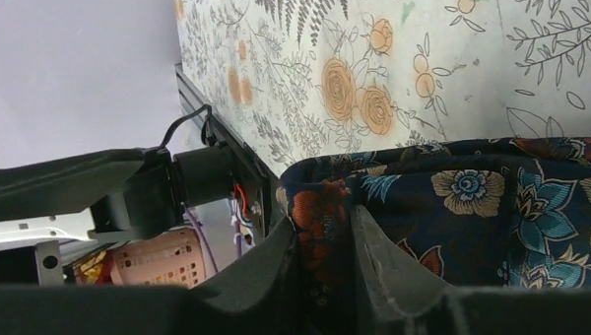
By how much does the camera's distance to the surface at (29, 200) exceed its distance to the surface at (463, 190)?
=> 3.0 cm.
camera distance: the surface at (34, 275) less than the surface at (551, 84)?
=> No.
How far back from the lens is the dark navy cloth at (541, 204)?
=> 12.6 cm.
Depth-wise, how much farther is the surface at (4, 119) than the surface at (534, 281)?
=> 52.6 cm.
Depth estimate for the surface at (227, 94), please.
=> 48.9 cm.
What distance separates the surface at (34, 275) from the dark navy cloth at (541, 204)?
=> 21.4 cm.
